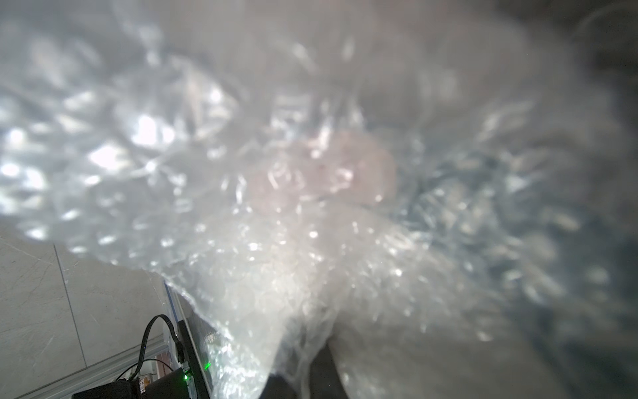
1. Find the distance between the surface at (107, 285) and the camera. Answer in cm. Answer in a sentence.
It's 50.2 centimeters away.
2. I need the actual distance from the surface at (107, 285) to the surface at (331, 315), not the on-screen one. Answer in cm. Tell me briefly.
64.0 centimeters
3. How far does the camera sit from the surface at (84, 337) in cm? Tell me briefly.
Roughly 50.6 centimeters from the viewpoint.
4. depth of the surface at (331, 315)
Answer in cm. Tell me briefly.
Estimated at 8.3 centimeters.
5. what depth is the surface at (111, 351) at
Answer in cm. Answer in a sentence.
That's 54.3 centimeters.
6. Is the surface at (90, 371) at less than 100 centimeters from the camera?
yes
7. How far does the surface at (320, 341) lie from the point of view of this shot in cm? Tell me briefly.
7.8 centimeters, roughly.
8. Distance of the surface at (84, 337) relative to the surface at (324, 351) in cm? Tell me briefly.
~71.5 centimeters
